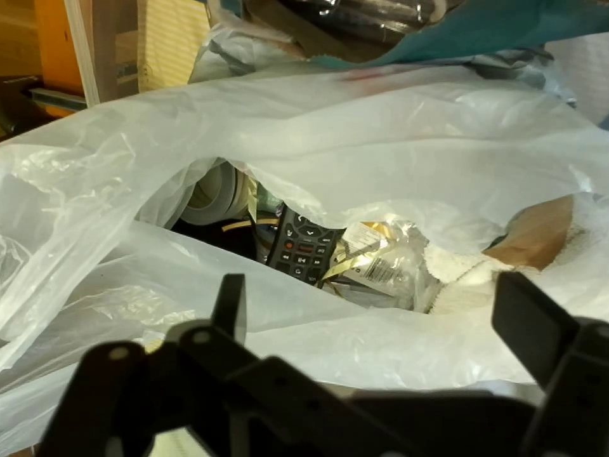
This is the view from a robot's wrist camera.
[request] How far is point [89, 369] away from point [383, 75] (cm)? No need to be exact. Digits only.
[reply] 19
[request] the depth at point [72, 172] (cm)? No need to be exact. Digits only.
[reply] 20
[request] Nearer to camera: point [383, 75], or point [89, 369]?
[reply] point [89, 369]
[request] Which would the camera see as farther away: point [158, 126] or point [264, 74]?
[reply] point [264, 74]
